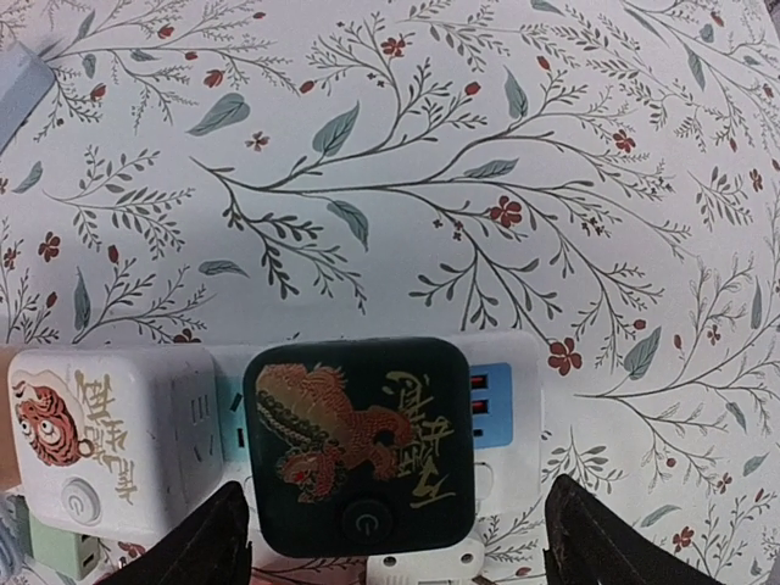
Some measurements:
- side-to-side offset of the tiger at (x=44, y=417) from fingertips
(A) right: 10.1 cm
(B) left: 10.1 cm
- (B)
